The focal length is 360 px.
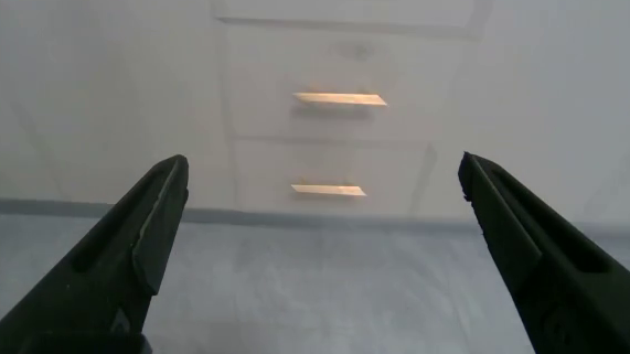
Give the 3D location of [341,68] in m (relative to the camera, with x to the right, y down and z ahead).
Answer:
(0.046, -0.188, 0.625)

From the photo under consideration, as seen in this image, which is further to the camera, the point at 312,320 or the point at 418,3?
the point at 312,320

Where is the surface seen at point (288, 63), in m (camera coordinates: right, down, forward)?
(-0.045, -0.195, 0.614)

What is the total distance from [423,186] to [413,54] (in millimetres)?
329

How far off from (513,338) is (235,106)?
2.468 ft

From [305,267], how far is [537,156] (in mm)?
568

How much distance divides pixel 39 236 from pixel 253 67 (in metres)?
0.735

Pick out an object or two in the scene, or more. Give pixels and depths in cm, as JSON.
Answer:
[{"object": "drawer fronts", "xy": [333, 140], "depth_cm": 73.2}]

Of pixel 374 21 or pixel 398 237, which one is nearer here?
pixel 374 21

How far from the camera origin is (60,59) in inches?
23.59

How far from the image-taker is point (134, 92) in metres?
0.644

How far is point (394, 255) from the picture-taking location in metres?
0.895

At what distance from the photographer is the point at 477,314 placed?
80.8 centimetres

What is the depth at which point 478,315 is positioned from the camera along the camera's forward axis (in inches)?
31.80

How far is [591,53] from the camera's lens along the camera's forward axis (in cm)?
62.4

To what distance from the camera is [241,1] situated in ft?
1.781

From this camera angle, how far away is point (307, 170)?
2.568ft
